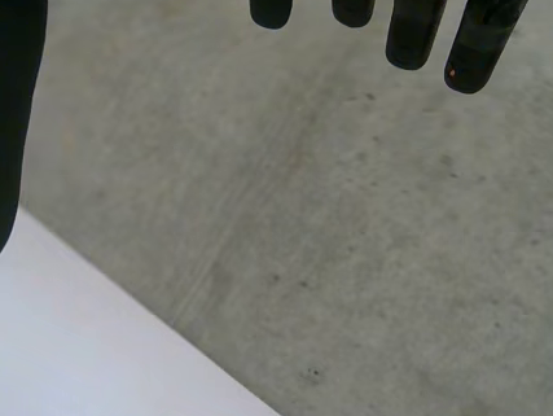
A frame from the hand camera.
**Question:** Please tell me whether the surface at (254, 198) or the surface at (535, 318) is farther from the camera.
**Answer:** The surface at (254, 198)

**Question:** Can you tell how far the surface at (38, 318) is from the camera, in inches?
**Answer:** About 22.8 in

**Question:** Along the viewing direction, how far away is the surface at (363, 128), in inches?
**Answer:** About 26.7 in

